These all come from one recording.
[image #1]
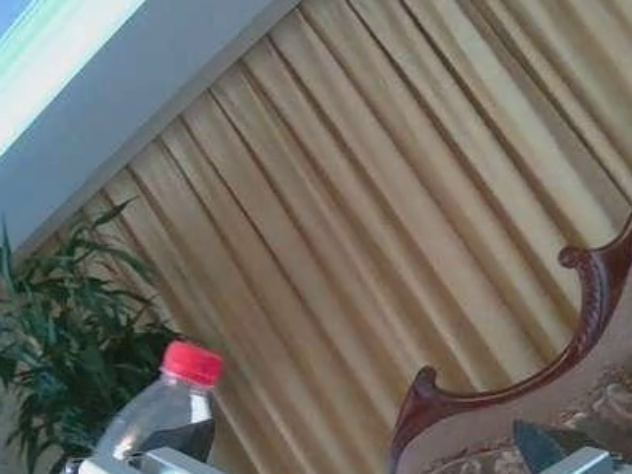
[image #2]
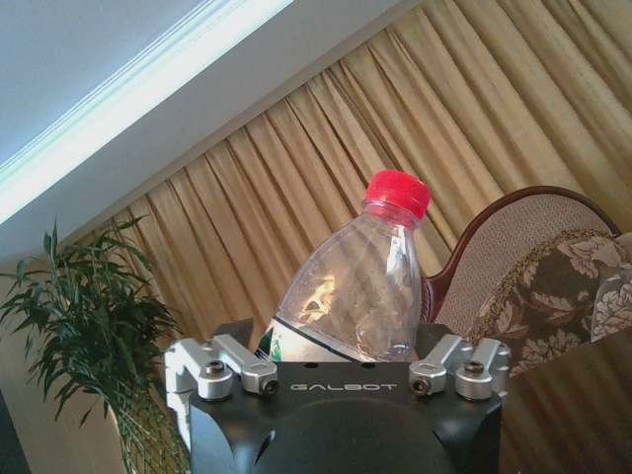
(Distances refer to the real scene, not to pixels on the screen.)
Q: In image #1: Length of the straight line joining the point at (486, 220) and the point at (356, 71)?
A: 2.5 feet
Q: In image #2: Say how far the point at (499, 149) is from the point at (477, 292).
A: 3.2 feet
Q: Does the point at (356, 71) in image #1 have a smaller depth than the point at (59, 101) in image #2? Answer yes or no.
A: no
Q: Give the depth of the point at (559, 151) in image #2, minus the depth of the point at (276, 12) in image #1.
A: -1.5 feet
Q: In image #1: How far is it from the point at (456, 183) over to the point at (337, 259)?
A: 1.8 feet
